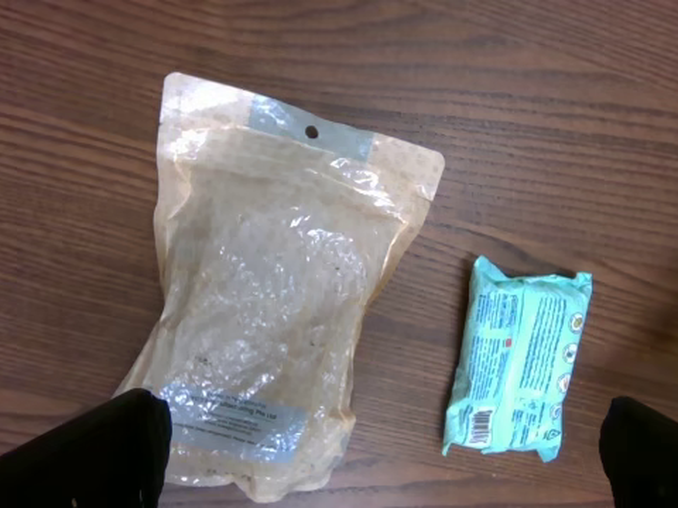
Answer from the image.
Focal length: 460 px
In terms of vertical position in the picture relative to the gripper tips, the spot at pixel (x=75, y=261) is further up.
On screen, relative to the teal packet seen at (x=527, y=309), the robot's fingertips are lower.
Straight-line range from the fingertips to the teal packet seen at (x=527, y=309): 20.1 centimeters.
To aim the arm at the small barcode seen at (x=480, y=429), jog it 6.4 centimeters right and 15.3 centimeters down.
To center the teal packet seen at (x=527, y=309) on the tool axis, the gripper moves 8.9 centimeters right and 7.8 centimeters down.
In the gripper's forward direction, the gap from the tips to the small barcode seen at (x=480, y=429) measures 14.0 centimeters.
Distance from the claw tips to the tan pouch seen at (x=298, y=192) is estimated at 17.5 centimeters.
